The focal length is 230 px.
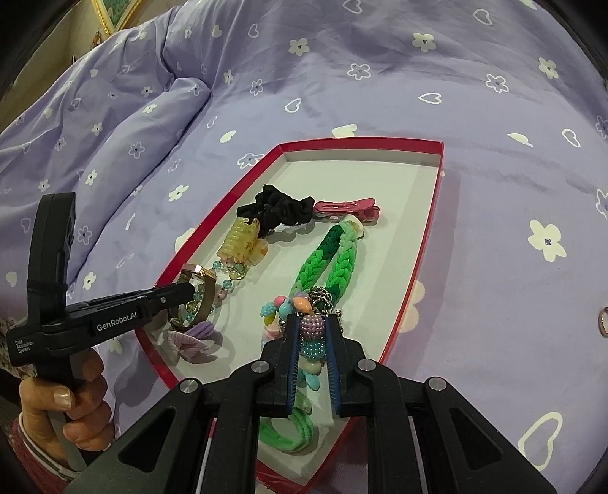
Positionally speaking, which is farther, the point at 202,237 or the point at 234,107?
the point at 234,107

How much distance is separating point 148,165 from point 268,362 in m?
0.615

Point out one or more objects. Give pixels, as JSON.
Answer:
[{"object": "beaded bracelet", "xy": [311, 336]}]

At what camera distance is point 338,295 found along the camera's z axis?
0.483 ft

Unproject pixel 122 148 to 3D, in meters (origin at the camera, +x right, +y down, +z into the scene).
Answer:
(-0.463, -0.280, 0.391)

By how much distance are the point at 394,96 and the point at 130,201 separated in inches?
22.96

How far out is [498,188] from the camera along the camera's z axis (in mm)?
153

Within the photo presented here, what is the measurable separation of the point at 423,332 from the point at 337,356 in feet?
0.215

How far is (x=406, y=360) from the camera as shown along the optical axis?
0.371 feet

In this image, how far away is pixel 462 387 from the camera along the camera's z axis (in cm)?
9.2

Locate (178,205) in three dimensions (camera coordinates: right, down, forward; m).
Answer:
(-0.202, -0.086, 0.316)

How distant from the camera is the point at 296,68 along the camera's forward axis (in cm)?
34.3

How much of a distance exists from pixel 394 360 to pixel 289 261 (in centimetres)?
11.2

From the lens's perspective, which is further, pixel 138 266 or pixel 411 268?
pixel 138 266

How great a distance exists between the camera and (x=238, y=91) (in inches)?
17.21

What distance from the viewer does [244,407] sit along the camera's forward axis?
0.056m

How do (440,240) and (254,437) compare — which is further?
(440,240)

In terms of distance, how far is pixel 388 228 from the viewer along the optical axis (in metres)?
0.174
